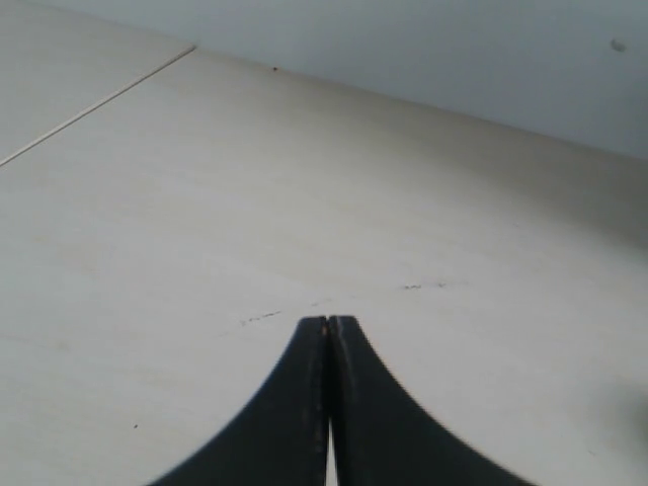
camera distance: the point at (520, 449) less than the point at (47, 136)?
yes
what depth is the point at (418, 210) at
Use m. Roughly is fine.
0.47 m
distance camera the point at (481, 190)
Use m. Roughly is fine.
0.51 m
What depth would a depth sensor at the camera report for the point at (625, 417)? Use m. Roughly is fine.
0.32 m
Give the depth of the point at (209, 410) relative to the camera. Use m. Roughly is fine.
0.28 m
